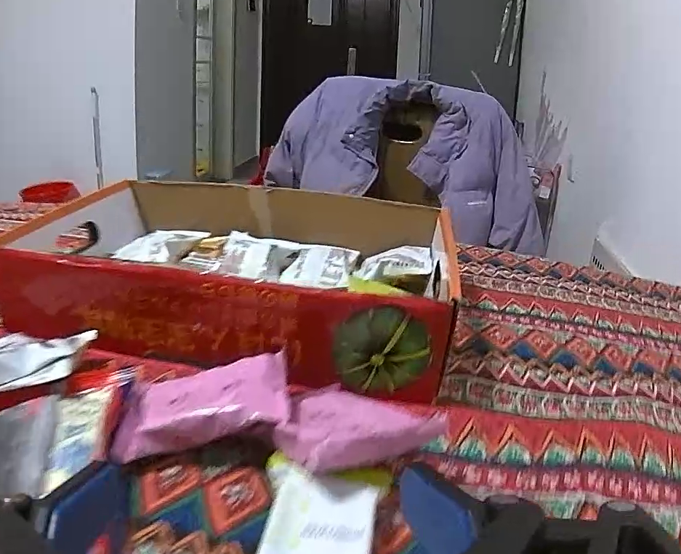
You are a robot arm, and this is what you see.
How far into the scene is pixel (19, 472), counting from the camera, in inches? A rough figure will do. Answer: 8 inches.
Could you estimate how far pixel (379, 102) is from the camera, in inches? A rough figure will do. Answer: 45 inches.
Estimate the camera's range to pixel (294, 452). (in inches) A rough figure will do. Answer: 9 inches.
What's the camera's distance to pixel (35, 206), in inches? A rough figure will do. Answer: 27 inches.
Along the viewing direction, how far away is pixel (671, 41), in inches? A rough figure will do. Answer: 37 inches.
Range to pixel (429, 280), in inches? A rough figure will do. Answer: 18 inches.
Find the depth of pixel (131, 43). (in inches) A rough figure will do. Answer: 97 inches.
